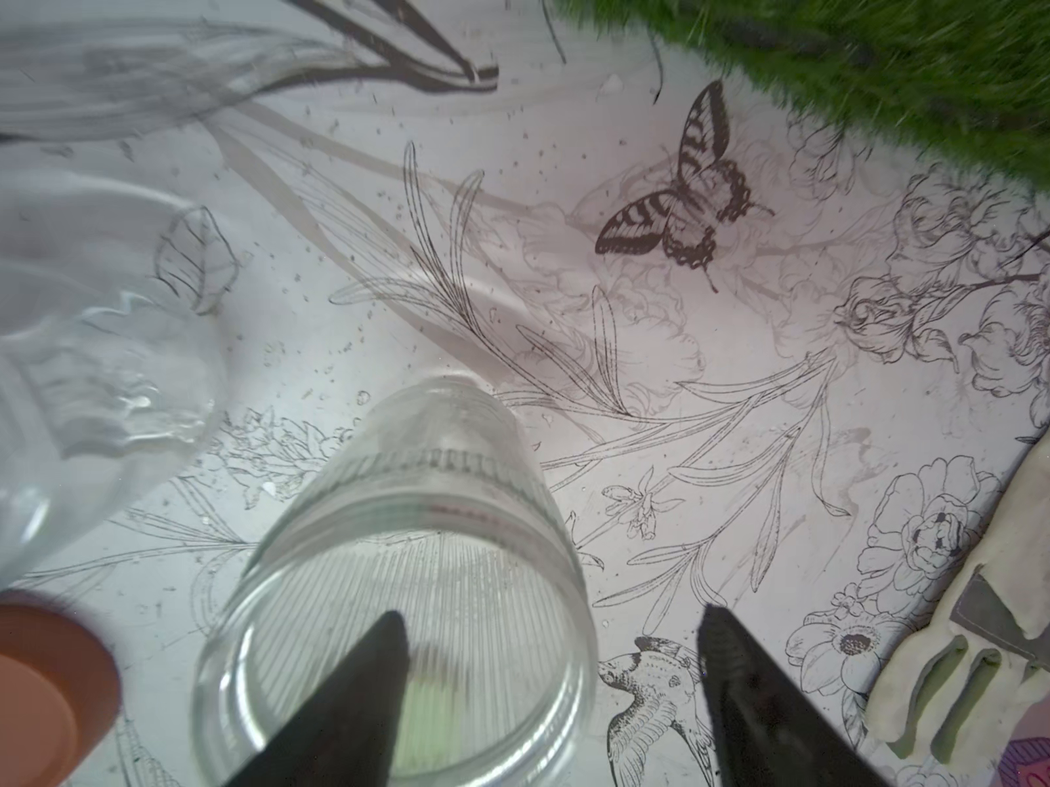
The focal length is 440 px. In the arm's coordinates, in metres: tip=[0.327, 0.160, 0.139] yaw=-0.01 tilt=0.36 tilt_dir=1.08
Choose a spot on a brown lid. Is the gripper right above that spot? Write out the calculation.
Brown lid: pixel (42, 709)
Spot straight below the gripper: (512, 454)
Gap right in the image ≈ -0.199 m
Gap up in the image ≈ -0.091 m
Image right, in the arm's axes = (cos(yaw), sin(yaw)) = (cos(-0.01), sin(-0.01)) = (1.000, -0.010)
Image up, in the arm's axes = (-sin(yaw), cos(yaw)) = (0.010, 1.000)
Move = gap right × image right + gap up × image up = -0.199 × (1.000, -0.010) + (-0.091) × (0.010, 1.000) = (-0.200, -0.089) m
Target = tip + move = (0.327, 0.160) + (-0.200, -0.089) = (0.127, 0.071) m
Length of the move = √((-0.200)² + (-0.089)²) = 0.219 m
Lined up (within 0.02 m)? 0.219 ≥ 0.02, so no
